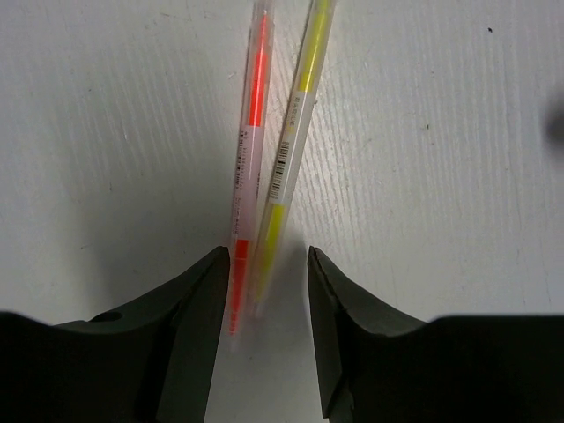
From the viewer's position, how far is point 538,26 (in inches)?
6.16

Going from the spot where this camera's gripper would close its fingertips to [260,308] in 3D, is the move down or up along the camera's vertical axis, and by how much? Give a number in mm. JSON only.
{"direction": "down", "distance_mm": 27}

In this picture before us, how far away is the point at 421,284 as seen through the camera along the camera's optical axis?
0.169 m

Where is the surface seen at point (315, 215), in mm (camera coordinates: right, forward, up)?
(15, 159, 1)

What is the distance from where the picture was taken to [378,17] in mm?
149

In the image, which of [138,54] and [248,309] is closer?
[138,54]

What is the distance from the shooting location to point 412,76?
15.4cm

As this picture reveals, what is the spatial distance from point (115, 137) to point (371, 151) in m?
0.112

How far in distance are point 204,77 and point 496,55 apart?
132 millimetres

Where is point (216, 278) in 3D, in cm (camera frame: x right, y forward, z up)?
(-2.4, 12.3, -2.2)

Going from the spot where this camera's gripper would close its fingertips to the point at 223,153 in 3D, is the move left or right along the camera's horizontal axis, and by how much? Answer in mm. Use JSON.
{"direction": "left", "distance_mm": 19}

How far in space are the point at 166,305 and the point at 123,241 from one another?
8.1cm

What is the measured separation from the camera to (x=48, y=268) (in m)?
0.151

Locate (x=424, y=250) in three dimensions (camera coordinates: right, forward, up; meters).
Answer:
(0.069, 0.167, -0.016)

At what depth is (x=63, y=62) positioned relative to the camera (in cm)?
13.9

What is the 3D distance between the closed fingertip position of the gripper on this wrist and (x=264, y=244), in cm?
1.0

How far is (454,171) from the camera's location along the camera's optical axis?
0.163 metres

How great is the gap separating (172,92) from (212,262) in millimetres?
76

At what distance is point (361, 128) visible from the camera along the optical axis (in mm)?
155

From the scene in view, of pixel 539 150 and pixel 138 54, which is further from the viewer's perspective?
pixel 539 150

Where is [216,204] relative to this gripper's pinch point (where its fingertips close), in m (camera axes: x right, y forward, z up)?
(-0.023, 0.004, 0.022)

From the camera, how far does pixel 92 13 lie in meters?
0.138

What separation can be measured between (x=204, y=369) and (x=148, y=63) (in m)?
0.121

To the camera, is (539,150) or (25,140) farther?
(539,150)

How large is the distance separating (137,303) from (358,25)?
5.52 inches
